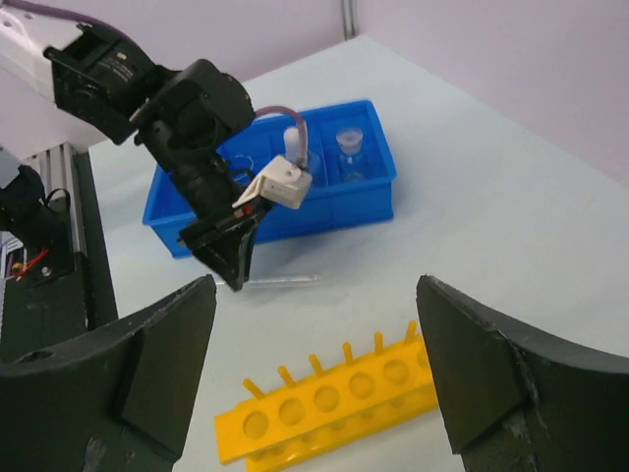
Depth estimate for the point at column 163, row 345, please. Roughly is fine.
Answer:
around 4 inches
Depth estimate for the point at column 120, row 141, please. Roughly is fine.
Answer:
around 15 inches
Depth estimate for the point at column 581, row 146, please. Roughly is fine.
Answer:
around 22 inches
Depth estimate for the point at column 80, row 226, please. Roughly is fine.
Answer:
around 26 inches
Depth estimate for the point at column 426, row 184, please. Roughly is fine.
Answer:
around 23 inches
Depth estimate for the point at column 538, row 250, please. Roughly is fine.
Answer:
around 19 inches
depth from camera for the point at column 587, row 269
Roughly is fine.
Answer:
around 18 inches
